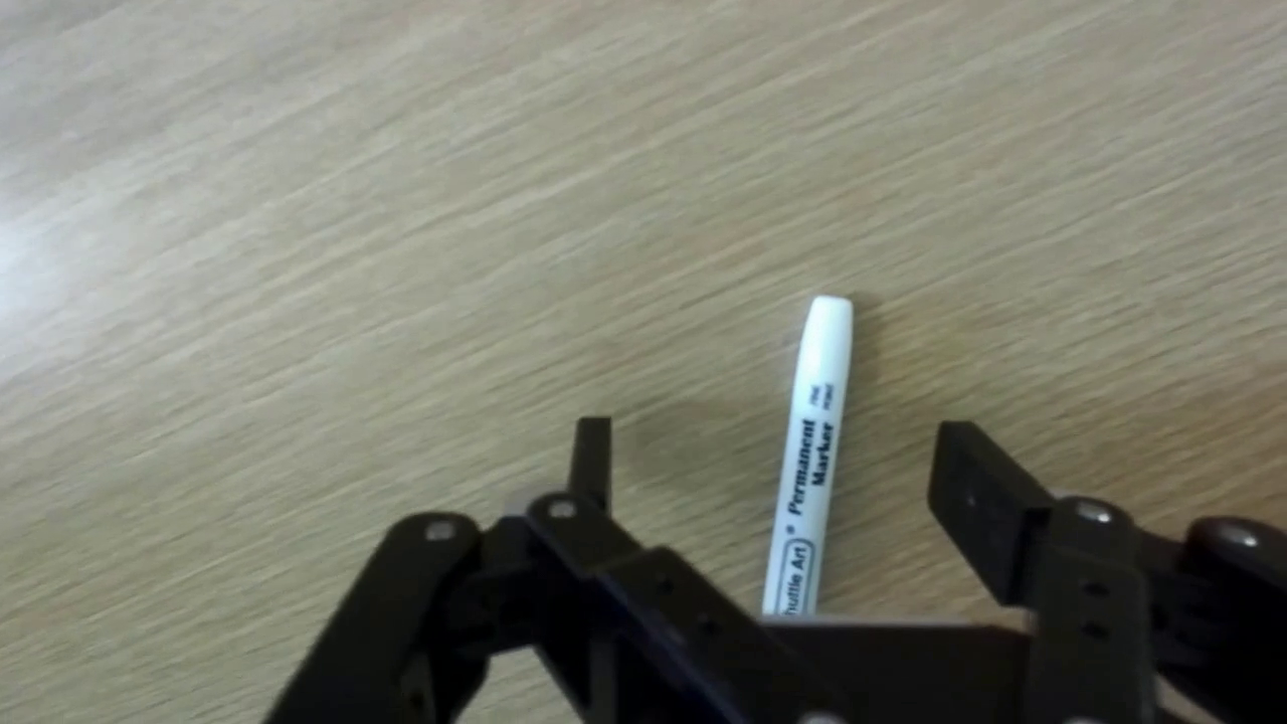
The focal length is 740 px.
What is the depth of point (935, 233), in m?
0.166
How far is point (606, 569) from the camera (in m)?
0.097
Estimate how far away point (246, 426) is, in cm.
17.6
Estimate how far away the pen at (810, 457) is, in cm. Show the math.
Real size ≈ 1.2 cm
Opposite edges: (784, 453), (836, 461)
Size in pixels = √((836 - 784)² + (461 - 453)²) = 53 px
Distance from the camera = focal length · real size / size in pixels = 740 · 1.2 / 53 = 16.8 cm
